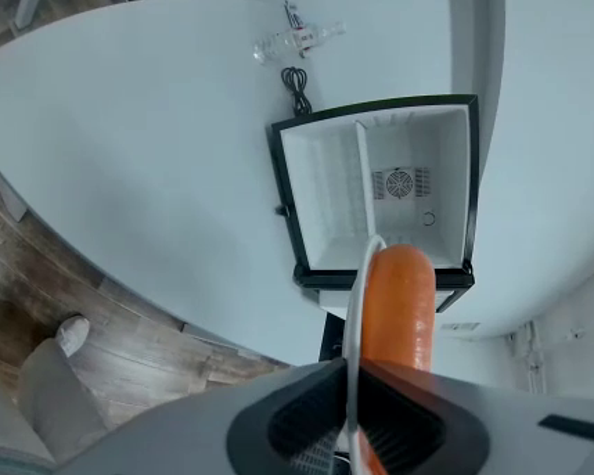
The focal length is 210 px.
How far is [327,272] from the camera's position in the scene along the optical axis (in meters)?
0.575

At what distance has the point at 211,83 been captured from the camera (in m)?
0.353

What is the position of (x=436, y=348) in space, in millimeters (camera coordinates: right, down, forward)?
(2303, 1897, 2719)

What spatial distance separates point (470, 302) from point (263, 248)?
2.440m

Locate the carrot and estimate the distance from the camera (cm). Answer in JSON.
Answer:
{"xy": [398, 309], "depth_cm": 10.5}

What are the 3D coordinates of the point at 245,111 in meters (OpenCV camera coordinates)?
(-0.123, -0.280, 0.445)

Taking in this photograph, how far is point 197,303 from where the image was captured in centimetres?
32.4

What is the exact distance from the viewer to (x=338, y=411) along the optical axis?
3.46 inches

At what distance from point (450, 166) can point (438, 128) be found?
14.0 cm

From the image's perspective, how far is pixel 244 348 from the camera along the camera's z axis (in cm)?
40.7

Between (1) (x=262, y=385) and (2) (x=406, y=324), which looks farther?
(2) (x=406, y=324)

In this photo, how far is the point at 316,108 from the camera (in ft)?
2.400

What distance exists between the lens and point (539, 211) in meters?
0.719

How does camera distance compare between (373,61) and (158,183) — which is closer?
(158,183)

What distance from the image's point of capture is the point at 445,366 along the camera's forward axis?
8.114 ft

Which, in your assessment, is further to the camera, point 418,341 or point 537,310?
point 537,310

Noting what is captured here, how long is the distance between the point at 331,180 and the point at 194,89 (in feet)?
1.563

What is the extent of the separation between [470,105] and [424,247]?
1.286 feet
